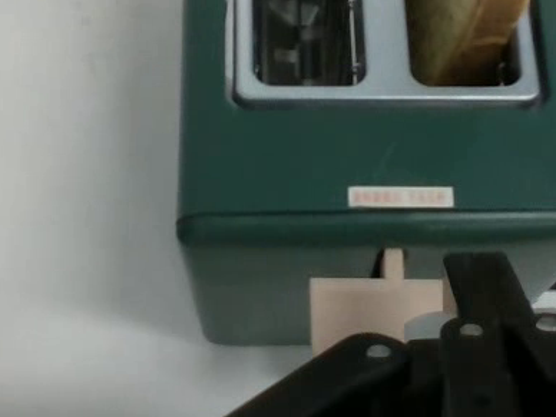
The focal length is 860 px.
<question>What's the depth to the lever at (358,311) in m?</question>
<answer>Around 0.250 meters.</answer>
<question>Depth of the surface at (555,217) from the viewer in m?</question>
<answer>Around 0.247 meters.</answer>
<question>Depth-wise, which is further back, the toaster at (379,145) or the surface at (158,275)?</question>
<answer>The surface at (158,275).</answer>
<question>Along the viewing direction, how far away is the surface at (191,182) in m?</question>
<answer>Around 0.249 meters.</answer>
